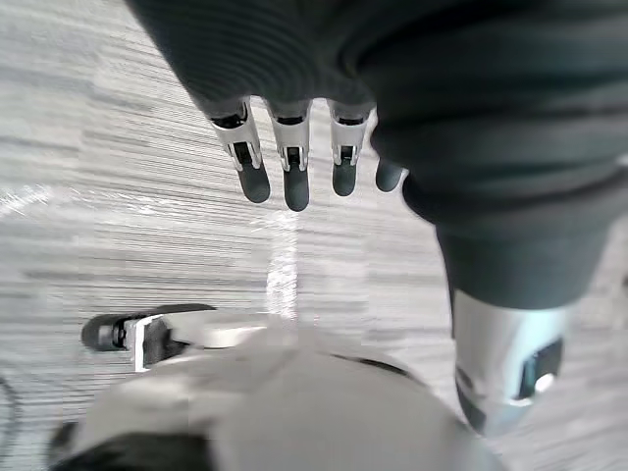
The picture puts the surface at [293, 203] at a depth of 0.172 metres.
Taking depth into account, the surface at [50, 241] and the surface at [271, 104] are 0.546 metres apart.
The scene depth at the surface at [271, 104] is 0.095 metres.
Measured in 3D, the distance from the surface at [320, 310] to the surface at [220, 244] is 0.227 metres.
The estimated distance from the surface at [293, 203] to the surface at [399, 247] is 0.526 metres.
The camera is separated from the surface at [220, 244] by 0.536 metres.
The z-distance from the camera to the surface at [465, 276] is 0.060 metres.
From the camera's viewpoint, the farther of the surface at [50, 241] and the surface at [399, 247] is the surface at [399, 247].
